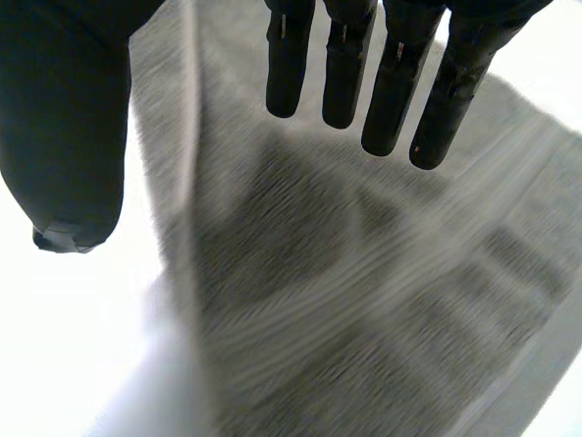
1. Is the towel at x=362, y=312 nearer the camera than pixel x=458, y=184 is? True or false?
true
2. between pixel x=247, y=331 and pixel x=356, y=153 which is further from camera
pixel x=356, y=153
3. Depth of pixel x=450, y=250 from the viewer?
21.8 cm
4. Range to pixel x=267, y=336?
18.0 cm
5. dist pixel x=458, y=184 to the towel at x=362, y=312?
11.6 cm
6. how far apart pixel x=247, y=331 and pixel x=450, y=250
12.1 cm
